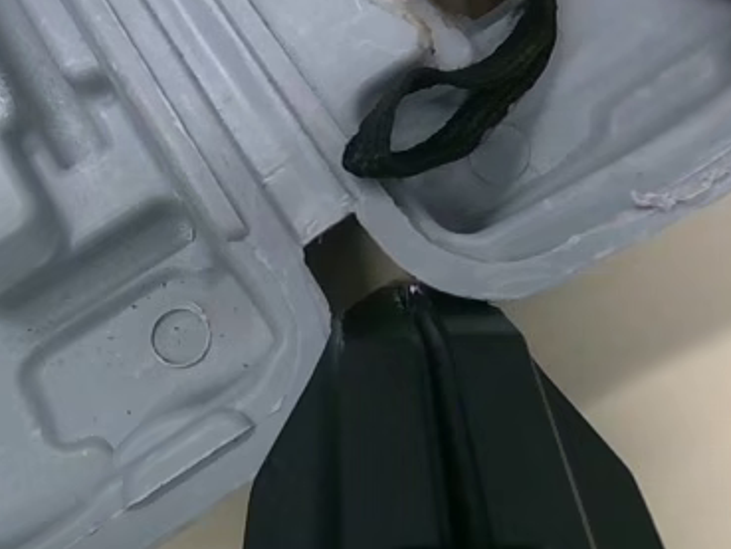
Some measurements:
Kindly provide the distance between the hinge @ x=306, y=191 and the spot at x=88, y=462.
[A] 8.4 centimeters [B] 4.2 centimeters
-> [B]
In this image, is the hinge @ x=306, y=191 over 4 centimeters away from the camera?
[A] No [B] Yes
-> [B]
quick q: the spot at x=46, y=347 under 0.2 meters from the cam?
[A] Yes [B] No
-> [A]
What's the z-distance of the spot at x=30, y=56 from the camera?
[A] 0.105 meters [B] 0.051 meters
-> [A]
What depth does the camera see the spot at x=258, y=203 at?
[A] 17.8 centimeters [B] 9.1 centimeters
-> [B]
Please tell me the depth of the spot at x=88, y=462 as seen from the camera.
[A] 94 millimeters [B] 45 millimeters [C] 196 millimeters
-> [A]
